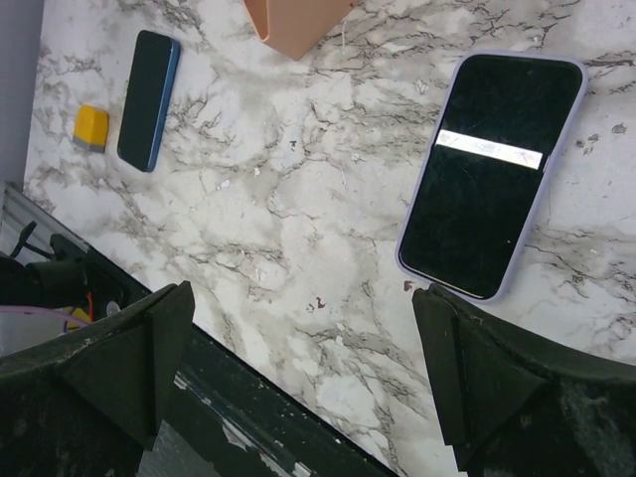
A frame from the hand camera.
Which way is the blue phone seen at [155, 59], left or right of the gripper jaws? Tell me briefly.
Left!
How far forward, along the gripper's axis, is the blue phone seen at [155, 59] from the tips of the jaws? Tell me briefly.
Roughly 33.6 centimeters ahead of the tips.
Where is the flat-lying phone seen at [511, 104] left-right relative to the gripper fingers, and how far? Tell me briefly.
Maybe 12.0 centimeters right.
Along the approach vector, what's the offset from the TCP to the flat-lying phone seen at [511, 104]? Tell me briefly.
12.9 centimeters or so.
